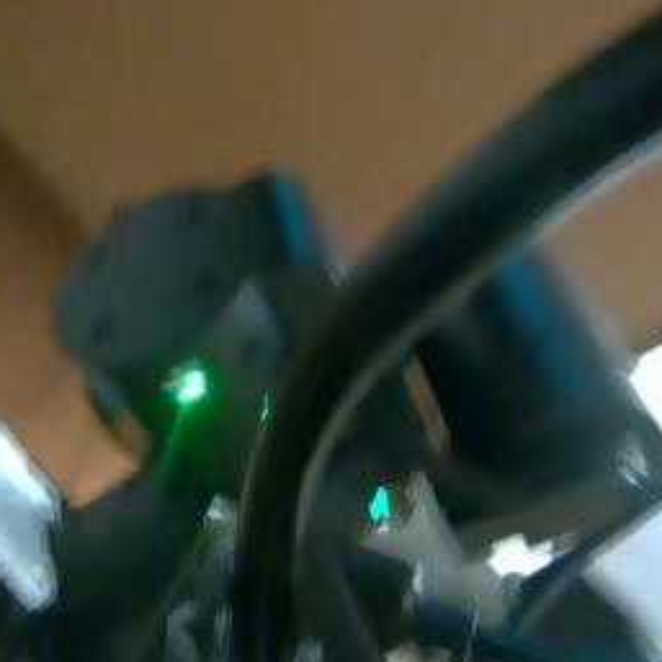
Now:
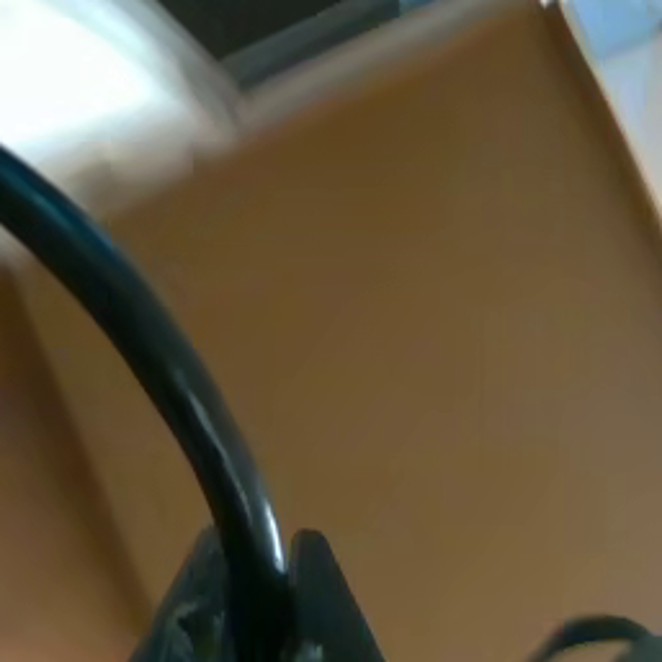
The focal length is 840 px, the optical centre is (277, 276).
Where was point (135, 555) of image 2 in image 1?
hidden
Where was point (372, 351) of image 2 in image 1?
out of view
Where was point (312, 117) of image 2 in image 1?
out of view
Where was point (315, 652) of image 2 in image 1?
on the gripper
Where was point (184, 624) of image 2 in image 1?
on the gripper
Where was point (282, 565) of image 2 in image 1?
on the gripper
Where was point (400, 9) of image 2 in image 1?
out of view
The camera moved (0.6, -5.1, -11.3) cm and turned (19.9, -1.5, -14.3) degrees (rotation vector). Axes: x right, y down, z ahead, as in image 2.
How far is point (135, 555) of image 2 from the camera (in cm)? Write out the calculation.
Same point in image 1: hidden, so can't triangulate
Depth ~ 111.4 cm
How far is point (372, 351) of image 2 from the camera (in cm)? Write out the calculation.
Same point in image 1: out of view, so can't triangulate
Depth ~ 105.1 cm
